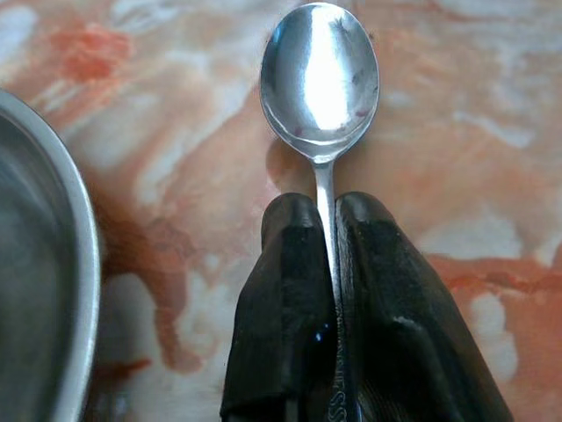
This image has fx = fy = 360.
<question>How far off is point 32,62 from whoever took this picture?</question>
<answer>17.4 cm</answer>
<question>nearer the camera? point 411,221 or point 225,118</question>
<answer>point 411,221</answer>
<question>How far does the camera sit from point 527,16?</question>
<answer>17.7 cm</answer>
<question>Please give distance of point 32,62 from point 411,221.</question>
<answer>19.3 cm</answer>
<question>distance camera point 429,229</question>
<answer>12.1 cm</answer>
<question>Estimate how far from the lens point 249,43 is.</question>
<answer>17.3 cm</answer>
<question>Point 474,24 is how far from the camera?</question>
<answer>17.5 cm</answer>
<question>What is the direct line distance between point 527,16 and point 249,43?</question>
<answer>14.1 cm</answer>
